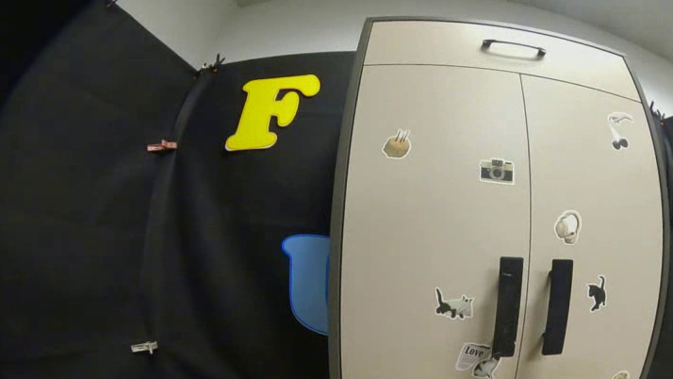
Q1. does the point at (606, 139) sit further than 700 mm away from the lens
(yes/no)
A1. no

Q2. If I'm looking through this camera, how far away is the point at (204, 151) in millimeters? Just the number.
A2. 932

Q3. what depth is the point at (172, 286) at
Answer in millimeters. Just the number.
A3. 816

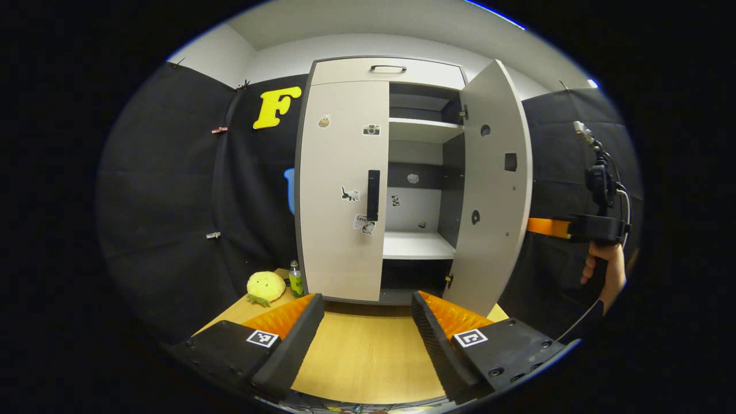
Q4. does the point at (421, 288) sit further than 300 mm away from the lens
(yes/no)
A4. yes

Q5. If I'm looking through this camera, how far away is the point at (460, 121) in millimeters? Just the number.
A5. 466

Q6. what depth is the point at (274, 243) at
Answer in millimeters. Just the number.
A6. 966

